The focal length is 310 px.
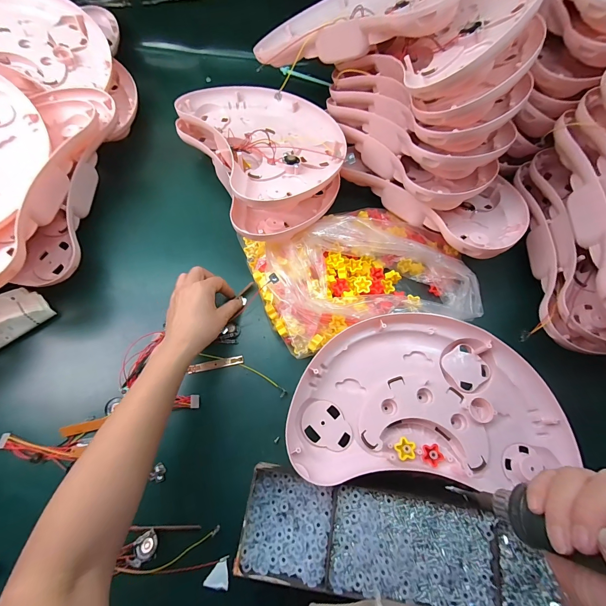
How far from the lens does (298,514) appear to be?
1.205 feet

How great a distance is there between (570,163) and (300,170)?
0.400 meters

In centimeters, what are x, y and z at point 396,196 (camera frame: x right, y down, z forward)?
(15.7, -17.9, 51.3)

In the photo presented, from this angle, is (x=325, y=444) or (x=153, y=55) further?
(x=153, y=55)

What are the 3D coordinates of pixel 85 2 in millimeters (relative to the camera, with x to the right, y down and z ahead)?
(-474, -654, 665)

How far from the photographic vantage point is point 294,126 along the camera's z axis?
0.572m

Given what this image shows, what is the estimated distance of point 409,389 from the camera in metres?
0.407

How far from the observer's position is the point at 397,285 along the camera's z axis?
51.6cm

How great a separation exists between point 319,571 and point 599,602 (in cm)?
24.1

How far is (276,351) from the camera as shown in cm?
45.6

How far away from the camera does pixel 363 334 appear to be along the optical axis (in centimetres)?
42.4

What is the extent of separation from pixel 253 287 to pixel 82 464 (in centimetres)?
30.1

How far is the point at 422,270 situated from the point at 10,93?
0.712 metres

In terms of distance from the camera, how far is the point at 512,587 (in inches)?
13.02

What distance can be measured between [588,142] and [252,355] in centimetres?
57.2

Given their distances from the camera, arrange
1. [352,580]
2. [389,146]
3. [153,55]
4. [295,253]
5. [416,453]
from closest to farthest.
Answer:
[352,580]
[416,453]
[295,253]
[389,146]
[153,55]

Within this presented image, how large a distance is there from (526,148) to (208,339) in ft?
1.944

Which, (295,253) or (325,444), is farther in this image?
(295,253)

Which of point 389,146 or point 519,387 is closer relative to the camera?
point 519,387

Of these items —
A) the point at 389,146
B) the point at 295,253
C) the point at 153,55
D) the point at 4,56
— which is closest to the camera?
the point at 295,253

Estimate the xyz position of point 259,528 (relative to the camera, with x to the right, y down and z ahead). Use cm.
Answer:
(-5.1, 26.1, 35.4)

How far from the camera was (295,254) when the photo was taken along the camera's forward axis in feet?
1.497

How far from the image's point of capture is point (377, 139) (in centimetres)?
52.9
